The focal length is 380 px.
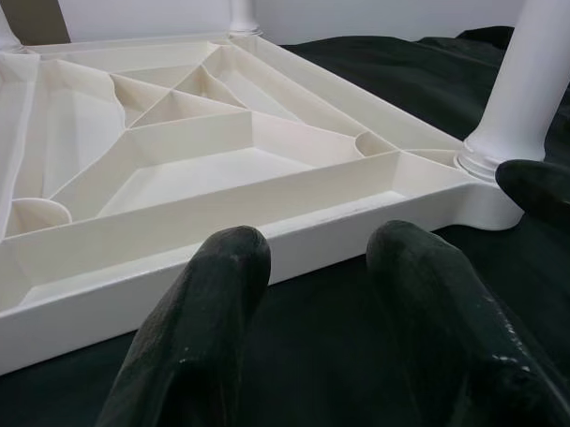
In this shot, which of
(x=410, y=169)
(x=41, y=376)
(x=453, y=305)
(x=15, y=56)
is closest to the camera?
(x=453, y=305)

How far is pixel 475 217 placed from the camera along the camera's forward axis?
24.4 centimetres

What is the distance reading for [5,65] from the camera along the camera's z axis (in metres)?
0.436

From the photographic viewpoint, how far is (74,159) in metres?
0.301

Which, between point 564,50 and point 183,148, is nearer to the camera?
point 564,50

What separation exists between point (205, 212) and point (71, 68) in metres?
0.320

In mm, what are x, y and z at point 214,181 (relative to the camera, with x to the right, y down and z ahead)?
(-52, -24, 285)

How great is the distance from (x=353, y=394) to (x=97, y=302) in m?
0.113

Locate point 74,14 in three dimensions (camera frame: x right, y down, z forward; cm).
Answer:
(-27.7, -26.3, 50.5)

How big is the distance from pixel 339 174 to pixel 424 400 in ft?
0.614

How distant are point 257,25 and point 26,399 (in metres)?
0.558

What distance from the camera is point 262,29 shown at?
0.603 meters

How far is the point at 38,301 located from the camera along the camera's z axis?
0.150m

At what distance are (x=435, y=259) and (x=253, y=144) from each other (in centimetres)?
26.9

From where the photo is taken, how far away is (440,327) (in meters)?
0.064

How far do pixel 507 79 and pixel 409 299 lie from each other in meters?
0.193

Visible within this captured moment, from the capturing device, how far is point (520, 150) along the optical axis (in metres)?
0.223

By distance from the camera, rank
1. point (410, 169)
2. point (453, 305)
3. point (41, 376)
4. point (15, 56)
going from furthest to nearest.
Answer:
point (15, 56), point (410, 169), point (41, 376), point (453, 305)

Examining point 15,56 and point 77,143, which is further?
point 15,56

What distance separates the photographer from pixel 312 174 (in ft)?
0.786

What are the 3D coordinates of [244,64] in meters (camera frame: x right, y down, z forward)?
(-0.051, -0.189, 0.486)

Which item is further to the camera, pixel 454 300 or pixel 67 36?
pixel 67 36

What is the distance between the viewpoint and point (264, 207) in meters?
0.230
